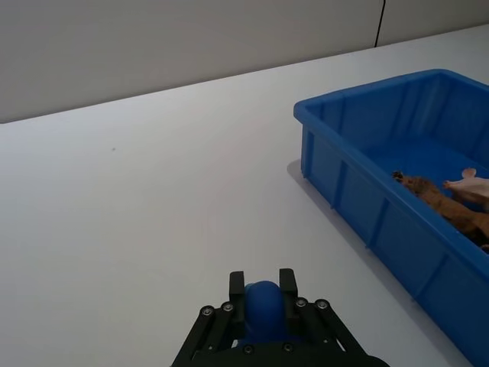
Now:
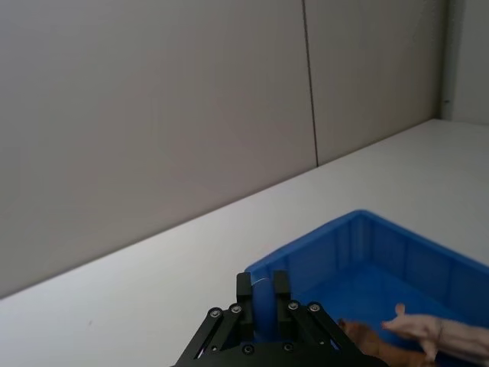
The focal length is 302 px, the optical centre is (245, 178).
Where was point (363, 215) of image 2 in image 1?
[443, 75]
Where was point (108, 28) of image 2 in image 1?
out of view
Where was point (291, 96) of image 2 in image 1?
out of view
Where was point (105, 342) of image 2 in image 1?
[128, 167]
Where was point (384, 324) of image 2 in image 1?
[448, 183]
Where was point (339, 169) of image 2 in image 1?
[400, 53]
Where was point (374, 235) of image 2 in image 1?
[449, 102]
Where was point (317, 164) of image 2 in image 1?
[375, 44]
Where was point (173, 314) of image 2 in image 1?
[201, 154]
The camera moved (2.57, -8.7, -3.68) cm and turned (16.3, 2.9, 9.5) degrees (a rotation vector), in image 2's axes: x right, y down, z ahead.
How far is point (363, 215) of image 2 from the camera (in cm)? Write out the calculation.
Same point in image 1: (443, 75)
Lens distortion: small
Corrected for the turn = (443, 75) rotated by (-16.3, -2.9, -9.5) degrees = (399, 139)
Disparity in y = 139 - 215 = -76 px
Pixels from centre = 139 - 178 = -39 px
Depth = (focal length · move down - pixels from centre · move ahead) / disparity = (302 · (-8.7) - (-39) · (-3.68)) / (-76) = (-2627.4 - 143.52) / (-76) = -2770.92 / (-76) = 36.5 cm
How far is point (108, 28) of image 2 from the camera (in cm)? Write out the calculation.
Same point in image 1: out of view, so can't triangulate
Estimated depth ≈ 41.3 cm
